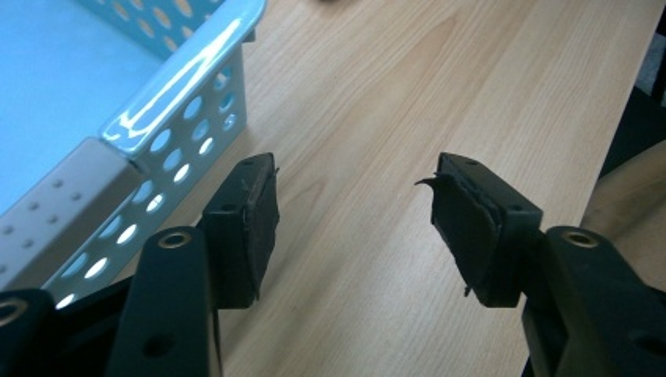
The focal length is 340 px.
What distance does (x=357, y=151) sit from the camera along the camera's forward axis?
176 millimetres

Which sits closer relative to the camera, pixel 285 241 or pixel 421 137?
pixel 285 241

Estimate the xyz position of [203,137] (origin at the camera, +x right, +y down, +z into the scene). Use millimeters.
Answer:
(-51, -20, 133)

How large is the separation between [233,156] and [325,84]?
0.06 m

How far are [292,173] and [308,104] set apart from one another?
0.132 ft

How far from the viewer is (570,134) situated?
202 millimetres

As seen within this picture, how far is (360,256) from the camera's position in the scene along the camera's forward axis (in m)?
0.16

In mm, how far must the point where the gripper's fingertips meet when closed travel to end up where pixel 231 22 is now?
53

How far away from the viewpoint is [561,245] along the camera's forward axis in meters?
0.07

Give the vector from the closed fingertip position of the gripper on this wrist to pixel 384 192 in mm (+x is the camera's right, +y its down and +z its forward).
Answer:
(21, 6, 63)

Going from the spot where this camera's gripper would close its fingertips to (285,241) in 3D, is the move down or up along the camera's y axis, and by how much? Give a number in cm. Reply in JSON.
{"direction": "down", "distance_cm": 2.8}

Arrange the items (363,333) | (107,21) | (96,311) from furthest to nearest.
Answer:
(107,21)
(363,333)
(96,311)

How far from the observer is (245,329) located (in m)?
0.14

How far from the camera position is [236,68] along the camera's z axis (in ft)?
0.41

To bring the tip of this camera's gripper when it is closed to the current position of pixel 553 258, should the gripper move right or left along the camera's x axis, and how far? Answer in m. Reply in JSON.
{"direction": "right", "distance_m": 0.040}

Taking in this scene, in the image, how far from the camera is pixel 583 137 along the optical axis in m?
0.20

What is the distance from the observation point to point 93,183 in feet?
0.24

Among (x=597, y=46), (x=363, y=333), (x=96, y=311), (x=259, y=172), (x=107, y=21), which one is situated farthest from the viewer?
(x=597, y=46)

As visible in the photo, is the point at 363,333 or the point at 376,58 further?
the point at 376,58

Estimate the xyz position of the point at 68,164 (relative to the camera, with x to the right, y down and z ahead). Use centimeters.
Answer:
(-5.7, -0.5, 7.2)

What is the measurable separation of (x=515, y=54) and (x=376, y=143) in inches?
4.65

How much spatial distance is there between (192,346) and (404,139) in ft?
0.51

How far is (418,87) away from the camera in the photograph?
0.20m

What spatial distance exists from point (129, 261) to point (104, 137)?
0.262ft

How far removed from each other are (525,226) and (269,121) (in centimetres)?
13.1

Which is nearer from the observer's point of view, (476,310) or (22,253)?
(22,253)

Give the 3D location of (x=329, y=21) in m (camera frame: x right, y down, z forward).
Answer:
(-0.002, -0.099, 0.201)
